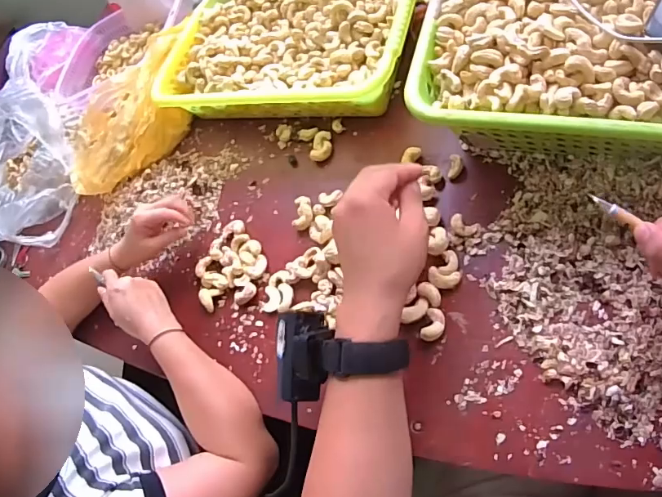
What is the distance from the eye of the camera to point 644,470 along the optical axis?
297 millimetres

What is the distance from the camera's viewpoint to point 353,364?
1.109 ft

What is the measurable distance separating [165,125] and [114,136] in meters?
0.089

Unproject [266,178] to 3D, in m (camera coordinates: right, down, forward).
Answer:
(-0.073, -0.079, 0.563)

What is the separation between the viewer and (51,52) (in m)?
0.830

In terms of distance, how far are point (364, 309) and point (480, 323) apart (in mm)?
119

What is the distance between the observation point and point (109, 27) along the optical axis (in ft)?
2.811

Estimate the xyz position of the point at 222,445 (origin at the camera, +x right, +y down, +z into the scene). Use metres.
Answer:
(-0.097, 0.173, 0.412)

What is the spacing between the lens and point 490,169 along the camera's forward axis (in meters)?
0.454

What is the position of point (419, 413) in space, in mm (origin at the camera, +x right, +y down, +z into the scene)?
(71, 136, 392)

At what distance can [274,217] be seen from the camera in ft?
1.746

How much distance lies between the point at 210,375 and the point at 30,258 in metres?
0.479

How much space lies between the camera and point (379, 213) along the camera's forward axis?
0.344 meters

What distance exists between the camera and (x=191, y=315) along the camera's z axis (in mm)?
520

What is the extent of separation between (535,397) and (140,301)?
365mm

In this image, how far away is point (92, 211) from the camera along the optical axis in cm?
69.1
